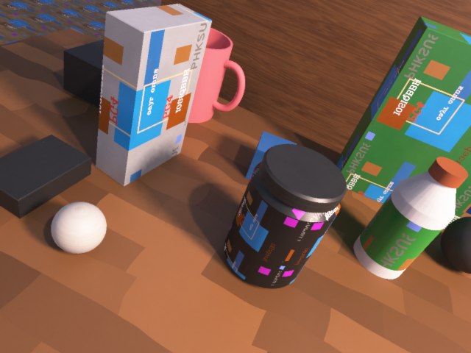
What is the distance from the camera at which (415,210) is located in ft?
1.129

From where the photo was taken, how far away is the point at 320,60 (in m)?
0.830

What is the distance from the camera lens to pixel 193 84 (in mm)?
398

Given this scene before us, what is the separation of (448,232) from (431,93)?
0.531 ft

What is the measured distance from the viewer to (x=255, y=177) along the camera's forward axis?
302mm

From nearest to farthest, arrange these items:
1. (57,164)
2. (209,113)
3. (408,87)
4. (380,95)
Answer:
(57,164)
(408,87)
(380,95)
(209,113)

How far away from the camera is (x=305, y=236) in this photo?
293 millimetres

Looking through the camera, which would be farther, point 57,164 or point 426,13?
point 426,13

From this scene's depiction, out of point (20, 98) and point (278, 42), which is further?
point (278, 42)

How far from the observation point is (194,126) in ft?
1.704

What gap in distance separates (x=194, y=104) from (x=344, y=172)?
223mm

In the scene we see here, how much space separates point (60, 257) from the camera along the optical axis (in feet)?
1.010

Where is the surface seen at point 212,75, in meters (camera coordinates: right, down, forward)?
(-0.030, -0.133, 0.485)

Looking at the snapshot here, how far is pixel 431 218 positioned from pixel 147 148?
0.285 meters

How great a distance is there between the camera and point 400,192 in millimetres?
358

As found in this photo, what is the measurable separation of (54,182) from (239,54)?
653mm

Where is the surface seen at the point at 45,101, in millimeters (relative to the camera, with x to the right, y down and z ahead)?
(-239, -95, 466)

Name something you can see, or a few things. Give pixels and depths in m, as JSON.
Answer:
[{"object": "jar", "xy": [283, 215], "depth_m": 0.281}, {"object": "box", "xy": [40, 173], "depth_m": 0.340}]
